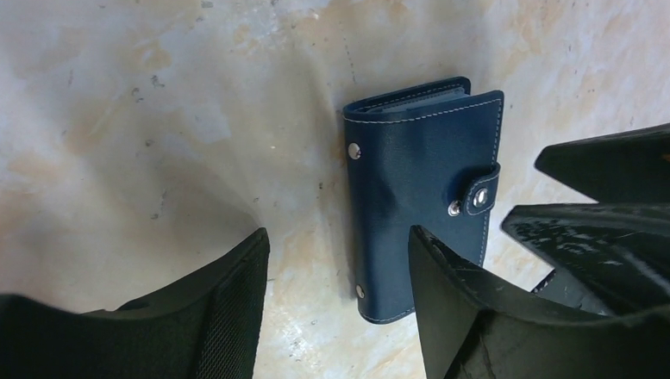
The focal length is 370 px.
### What's the camera depth reading for the surface at (293, 329) (m)? No need to be exact.
0.18 m

### Distance of the surface at (243, 177) from camera < 0.07 m?
no

### Of the surface at (107, 54) and the surface at (502, 201), which one is farther from the camera?
the surface at (502, 201)

